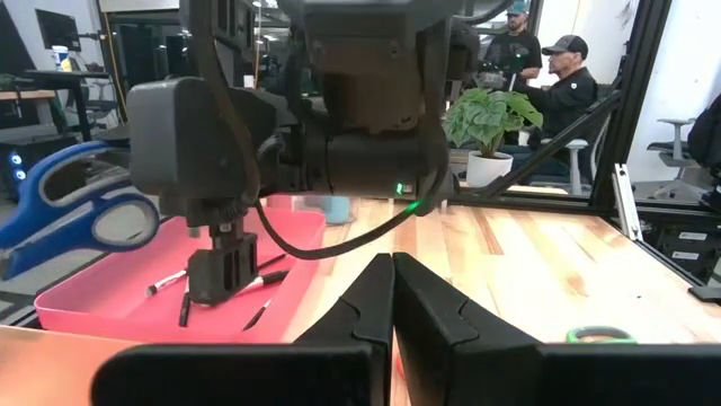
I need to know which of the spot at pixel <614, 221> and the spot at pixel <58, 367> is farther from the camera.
the spot at pixel <614, 221>
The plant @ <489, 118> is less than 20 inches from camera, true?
nope
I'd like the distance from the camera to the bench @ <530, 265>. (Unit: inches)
20.8 inches
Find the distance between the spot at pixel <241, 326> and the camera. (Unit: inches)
14.7 inches
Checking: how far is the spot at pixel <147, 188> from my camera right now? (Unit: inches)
5.9 inches
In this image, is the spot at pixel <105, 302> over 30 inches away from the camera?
nope
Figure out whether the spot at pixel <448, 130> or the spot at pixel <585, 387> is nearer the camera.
the spot at pixel <585, 387>
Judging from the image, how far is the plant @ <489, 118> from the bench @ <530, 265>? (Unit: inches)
14.2 inches
